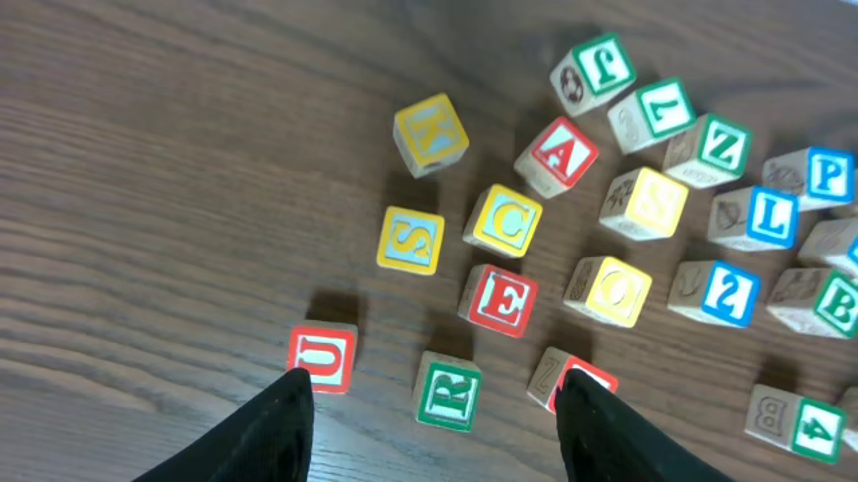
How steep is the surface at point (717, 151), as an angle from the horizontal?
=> 1°
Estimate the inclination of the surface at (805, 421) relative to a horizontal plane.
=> 1°
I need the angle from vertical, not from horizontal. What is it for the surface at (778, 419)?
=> 1°
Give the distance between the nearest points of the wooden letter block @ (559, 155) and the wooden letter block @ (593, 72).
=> 2 centimetres
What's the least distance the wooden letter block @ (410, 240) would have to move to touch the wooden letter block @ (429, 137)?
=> 2 centimetres
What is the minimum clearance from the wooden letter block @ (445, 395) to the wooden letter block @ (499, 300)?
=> 2 centimetres
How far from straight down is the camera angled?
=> 8°
